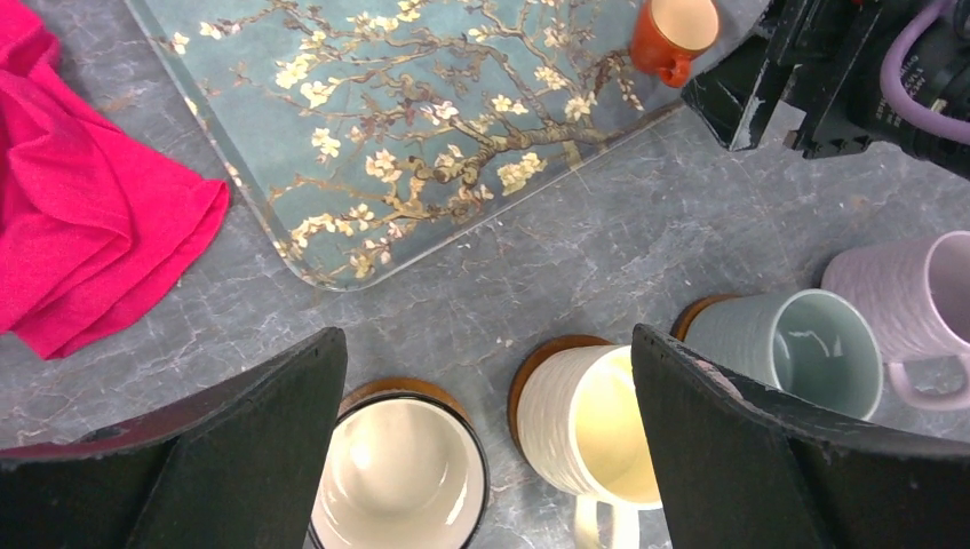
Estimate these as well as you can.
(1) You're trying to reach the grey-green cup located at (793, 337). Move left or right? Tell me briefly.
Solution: Right.
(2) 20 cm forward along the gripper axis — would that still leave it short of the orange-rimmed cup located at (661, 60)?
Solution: Yes
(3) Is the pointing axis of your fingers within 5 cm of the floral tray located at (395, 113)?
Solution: No
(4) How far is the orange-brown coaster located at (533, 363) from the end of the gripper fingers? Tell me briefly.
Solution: About 21.8 cm.
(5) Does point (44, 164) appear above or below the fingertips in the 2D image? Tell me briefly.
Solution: Point (44, 164) appears above the fingertips in the 2D image.
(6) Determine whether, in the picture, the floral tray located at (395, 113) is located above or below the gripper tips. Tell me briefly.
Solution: The floral tray located at (395, 113) appears above the gripper tips in the picture.
